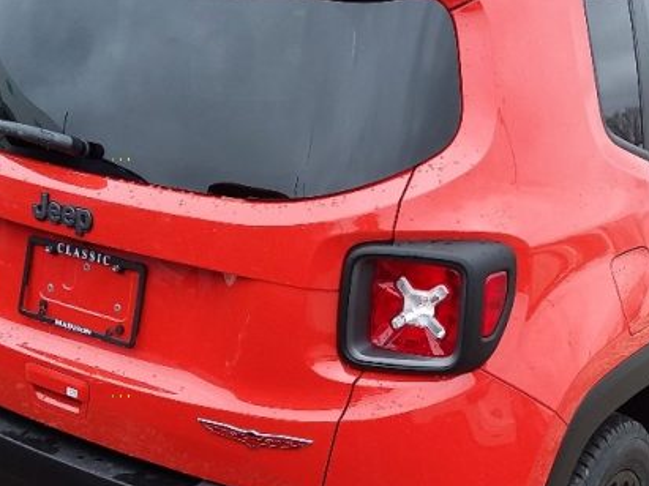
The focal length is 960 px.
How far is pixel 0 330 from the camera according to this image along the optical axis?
7.31ft

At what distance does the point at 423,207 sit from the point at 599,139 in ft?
1.91

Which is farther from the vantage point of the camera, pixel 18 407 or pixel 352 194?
pixel 18 407

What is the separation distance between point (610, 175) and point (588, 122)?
14cm

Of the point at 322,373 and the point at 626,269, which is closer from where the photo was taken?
the point at 322,373

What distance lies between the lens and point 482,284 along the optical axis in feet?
5.76

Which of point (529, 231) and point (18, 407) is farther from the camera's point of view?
point (18, 407)

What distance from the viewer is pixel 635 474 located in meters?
2.43

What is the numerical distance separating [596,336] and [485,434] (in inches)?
15.2

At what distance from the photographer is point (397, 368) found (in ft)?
5.86

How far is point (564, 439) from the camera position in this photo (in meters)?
1.95

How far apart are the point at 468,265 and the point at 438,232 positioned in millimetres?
84

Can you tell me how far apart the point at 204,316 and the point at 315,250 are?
291 millimetres

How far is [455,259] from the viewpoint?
1.74m

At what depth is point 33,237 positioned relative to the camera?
2161 millimetres

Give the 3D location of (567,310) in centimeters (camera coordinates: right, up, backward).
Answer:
(50, -14, -194)

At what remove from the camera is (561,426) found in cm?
192

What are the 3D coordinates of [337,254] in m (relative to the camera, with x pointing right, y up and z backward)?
(0.02, -0.02, -1.79)

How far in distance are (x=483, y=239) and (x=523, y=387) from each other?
1.01 feet

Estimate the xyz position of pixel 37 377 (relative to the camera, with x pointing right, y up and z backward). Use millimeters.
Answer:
(-618, -295, -2133)

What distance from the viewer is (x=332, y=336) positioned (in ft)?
5.95
